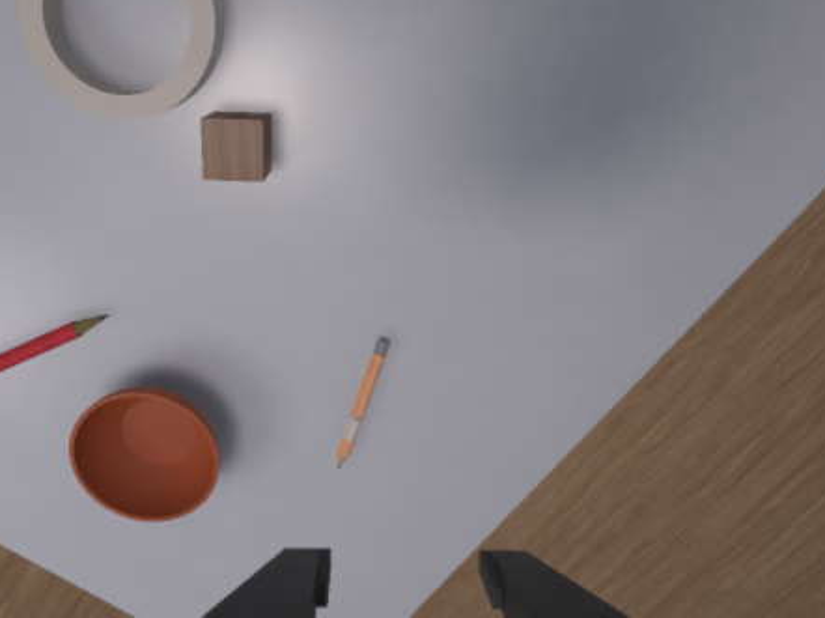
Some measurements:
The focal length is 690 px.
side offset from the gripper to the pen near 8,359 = Left 23.0 cm.
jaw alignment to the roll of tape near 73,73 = Left 15.9 cm, then up 15.6 cm.
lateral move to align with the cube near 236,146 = Left 7.4 cm.
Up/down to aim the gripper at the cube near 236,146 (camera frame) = Up.
